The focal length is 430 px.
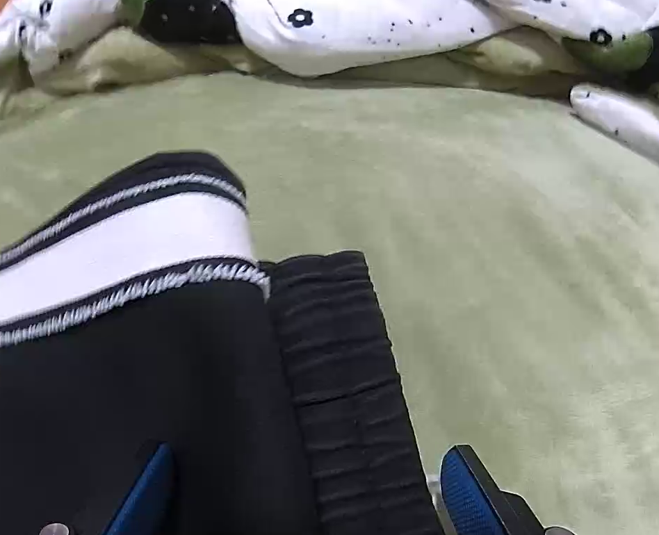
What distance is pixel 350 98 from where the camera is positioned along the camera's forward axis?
409 millimetres

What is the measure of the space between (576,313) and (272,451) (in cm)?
17.1

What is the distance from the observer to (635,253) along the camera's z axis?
9.07 inches

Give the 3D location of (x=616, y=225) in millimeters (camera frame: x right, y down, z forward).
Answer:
(201, -38, 253)

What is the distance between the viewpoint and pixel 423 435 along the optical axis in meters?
0.152

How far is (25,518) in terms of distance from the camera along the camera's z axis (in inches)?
3.75

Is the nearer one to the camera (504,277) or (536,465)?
(536,465)

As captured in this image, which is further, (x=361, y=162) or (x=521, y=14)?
(x=521, y=14)

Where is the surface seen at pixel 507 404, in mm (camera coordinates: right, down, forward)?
(74, 54, 159)

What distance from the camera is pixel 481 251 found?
23.1 cm

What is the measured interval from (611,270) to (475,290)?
96 millimetres

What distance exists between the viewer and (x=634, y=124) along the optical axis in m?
0.349

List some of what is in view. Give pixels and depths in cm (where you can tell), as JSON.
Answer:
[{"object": "white band", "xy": [58, 275]}, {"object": "ribbed black waistband", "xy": [350, 392]}, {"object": "pants", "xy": [58, 420], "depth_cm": 11.6}]

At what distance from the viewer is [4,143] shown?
0.446m

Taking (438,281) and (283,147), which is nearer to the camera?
(438,281)

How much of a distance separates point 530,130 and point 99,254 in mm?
373

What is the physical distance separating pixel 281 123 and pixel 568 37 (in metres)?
0.335

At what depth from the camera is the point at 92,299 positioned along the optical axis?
136 millimetres
